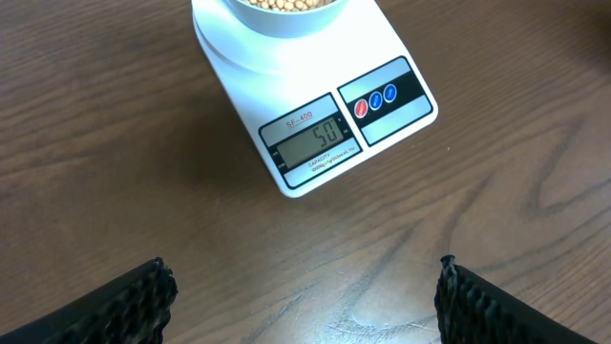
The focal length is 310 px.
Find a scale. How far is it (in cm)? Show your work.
Position in the image: (327, 90)
Edge pixels: (233, 105), (387, 21)
Apparent span = √((387 - 233)² + (105 - 21)²) = 175 px
True span ≈ 15.1 cm
Distance = focal length · true span / apparent span = 310 · 15.1 / 175 = 26.7 cm
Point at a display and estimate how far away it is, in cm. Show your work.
Position in the image: (321, 137)
Edge pixels: (282, 156), (338, 128)
Apparent span = √((338 - 282)² + (156 - 128)²) = 63 px
True span ≈ 5.1 cm
Distance = focal length · true span / apparent span = 310 · 5.1 / 63 = 25.1 cm
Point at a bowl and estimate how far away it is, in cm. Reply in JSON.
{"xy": [272, 23], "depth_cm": 20.7}
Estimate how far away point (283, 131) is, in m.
0.245
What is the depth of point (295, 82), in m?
0.250
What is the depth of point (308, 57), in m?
0.247
